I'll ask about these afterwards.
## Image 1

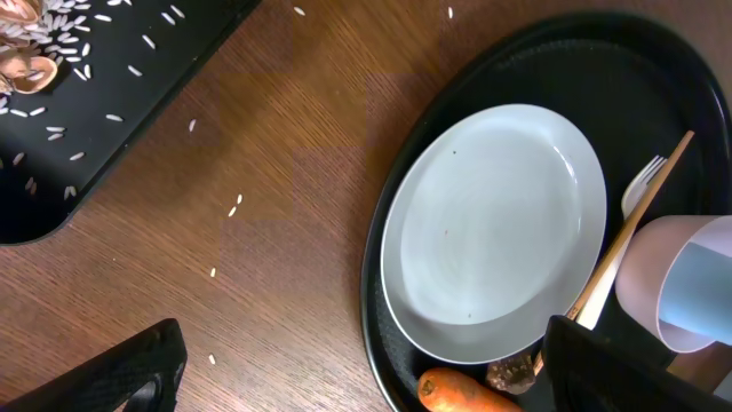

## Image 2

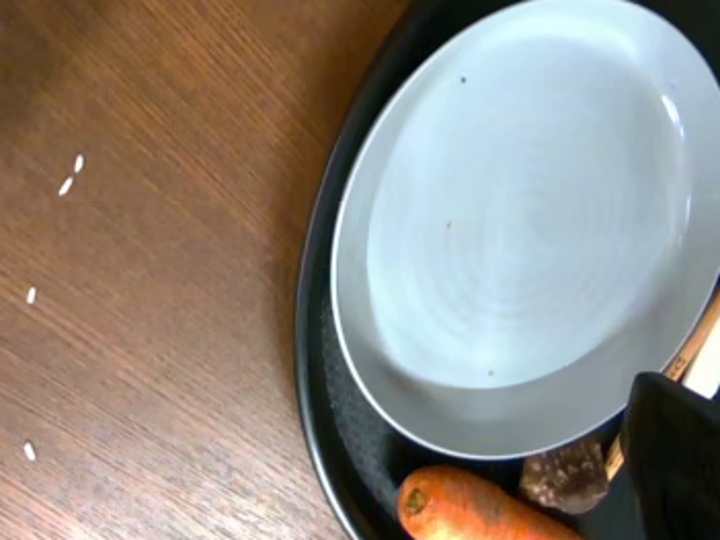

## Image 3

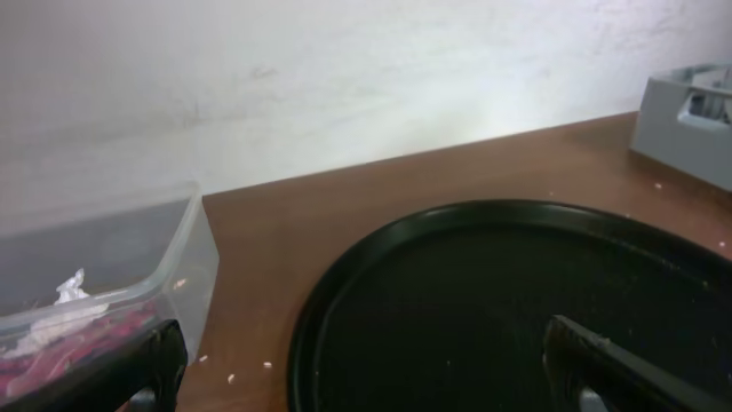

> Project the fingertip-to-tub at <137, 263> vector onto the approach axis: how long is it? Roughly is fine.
~0.29 m
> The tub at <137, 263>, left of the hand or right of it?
left
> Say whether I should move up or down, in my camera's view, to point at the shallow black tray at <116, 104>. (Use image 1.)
up
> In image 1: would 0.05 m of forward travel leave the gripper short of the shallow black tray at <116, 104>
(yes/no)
yes
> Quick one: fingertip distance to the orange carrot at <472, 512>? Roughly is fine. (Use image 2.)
~0.21 m
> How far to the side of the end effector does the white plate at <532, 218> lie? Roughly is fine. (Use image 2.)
right: 0.09 m
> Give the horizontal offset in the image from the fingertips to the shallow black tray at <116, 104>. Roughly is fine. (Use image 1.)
left: 0.13 m
